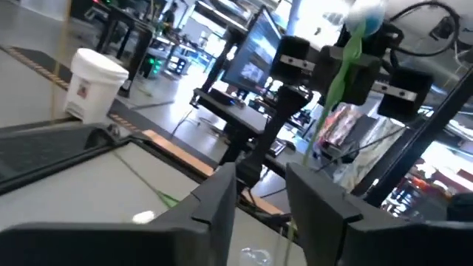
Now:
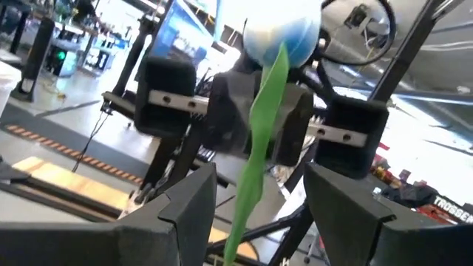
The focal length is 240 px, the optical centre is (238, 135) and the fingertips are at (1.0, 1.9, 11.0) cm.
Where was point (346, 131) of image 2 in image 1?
[401, 89]
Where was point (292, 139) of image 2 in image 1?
[362, 86]
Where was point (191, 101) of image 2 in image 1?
[304, 63]
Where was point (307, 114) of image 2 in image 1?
[375, 72]
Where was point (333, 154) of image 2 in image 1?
[391, 108]
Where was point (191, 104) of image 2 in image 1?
[304, 64]
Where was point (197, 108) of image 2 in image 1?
[307, 67]
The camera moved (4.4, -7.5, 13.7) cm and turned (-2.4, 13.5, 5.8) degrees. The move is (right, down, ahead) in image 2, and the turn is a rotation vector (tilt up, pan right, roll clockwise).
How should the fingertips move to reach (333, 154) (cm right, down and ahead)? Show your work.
Match in image 1: (391, 108)
Lens distortion: small
Without the rotation = (391, 108) rotated by (2.4, -13.5, -5.8) degrees = (318, 90)
Parallax in y = 90 - 154 = -64 px
Pixels from centre = 90 - 135 = -45 px
Depth = (focal length × move down - pixels from centre × move ahead) / parallax = (240 × (-7.5) - (-45) × 13.7) / (-64) = (-1800 - (-616.5)) / (-64) = -1183.5 / (-64) = 18.5 cm
Right of the camera = (x - centre x) × depth / focal length = (333 - 238) × 18.5 / 240 = 7.3 cm
Down from the camera = (y - centre y) × depth / focal length = (154 - 135) × 18.5 / 240 = 1.5 cm
From the fingertips = (right, down, depth) - fingertips = (7.3, 1.5, 18.5) - (1.0, 1.9, 11.0) = (6.3, -0.4, 7.5) cm
Would the fingertips close on that exact spot? no
